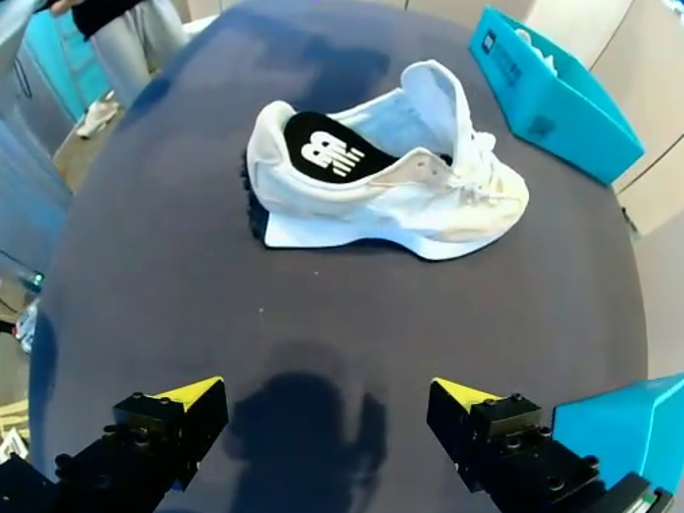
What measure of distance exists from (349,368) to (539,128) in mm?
463

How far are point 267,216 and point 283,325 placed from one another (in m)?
0.11

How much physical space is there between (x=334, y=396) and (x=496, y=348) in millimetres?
167

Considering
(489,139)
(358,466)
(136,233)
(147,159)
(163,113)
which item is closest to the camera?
(358,466)

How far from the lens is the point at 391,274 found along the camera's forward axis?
263 millimetres

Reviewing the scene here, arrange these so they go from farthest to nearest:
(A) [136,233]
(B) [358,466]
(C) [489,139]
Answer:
(A) [136,233]
(C) [489,139]
(B) [358,466]

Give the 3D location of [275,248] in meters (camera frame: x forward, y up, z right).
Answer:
(0.260, 0.008, -0.062)

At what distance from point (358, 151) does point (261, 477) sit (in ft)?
0.95

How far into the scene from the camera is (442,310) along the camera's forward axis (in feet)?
0.83

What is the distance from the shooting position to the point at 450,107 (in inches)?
6.65

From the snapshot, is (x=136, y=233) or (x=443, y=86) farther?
(x=136, y=233)

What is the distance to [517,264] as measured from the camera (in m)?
0.28

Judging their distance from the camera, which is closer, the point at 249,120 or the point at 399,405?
the point at 399,405

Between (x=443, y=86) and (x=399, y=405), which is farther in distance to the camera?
(x=399, y=405)

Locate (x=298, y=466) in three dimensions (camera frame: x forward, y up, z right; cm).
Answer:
(18.7, -17.4, -3.5)

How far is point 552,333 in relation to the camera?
0.26m

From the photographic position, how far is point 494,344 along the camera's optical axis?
24.7cm

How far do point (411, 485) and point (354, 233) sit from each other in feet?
0.78

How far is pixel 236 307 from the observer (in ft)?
0.77

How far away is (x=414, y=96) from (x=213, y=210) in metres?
0.22

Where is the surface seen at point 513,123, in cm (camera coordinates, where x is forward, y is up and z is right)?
(37.9, 23.1, 29.1)

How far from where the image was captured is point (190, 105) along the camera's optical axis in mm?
334

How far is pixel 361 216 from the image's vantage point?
217mm
